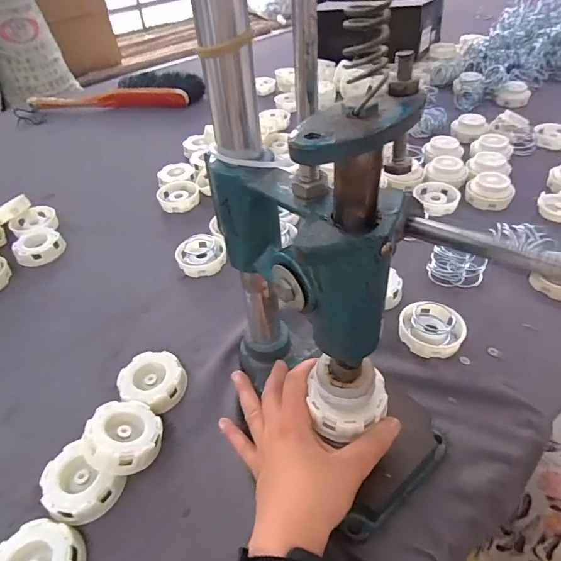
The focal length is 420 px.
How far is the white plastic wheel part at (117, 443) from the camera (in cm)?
37.4
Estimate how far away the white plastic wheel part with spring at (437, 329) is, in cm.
44.8
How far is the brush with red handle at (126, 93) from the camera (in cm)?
100.1
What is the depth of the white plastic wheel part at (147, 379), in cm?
42.9
